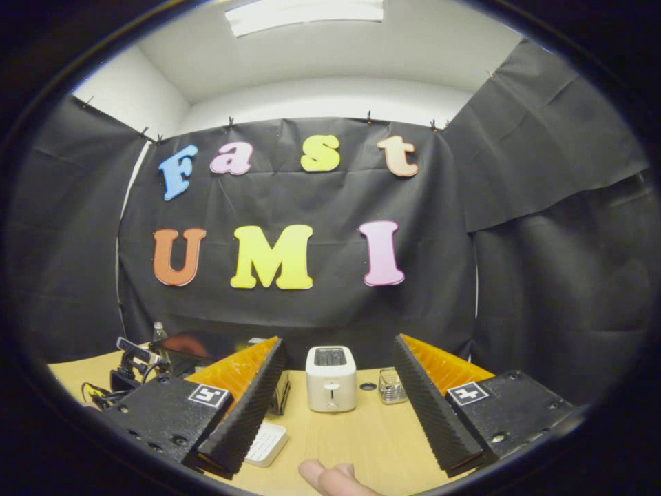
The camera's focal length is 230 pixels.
Estimate the camera's range to point column 451, row 302.
It's roughly 859 millimetres from the lens.
Estimate the camera's range to point column 365, row 313.
It's roughly 865 millimetres from the lens.
Estimate the camera's range to point column 373, row 399.
It's roughly 515 millimetres from the lens.
Estimate the camera's range to point column 434, row 215.
It's roughly 954 millimetres from the lens.
Estimate the camera's range to point column 473, row 117.
It's roughly 741 millimetres from the lens.
Estimate the camera's range to point column 342, row 201.
It's roughly 970 millimetres from the lens.
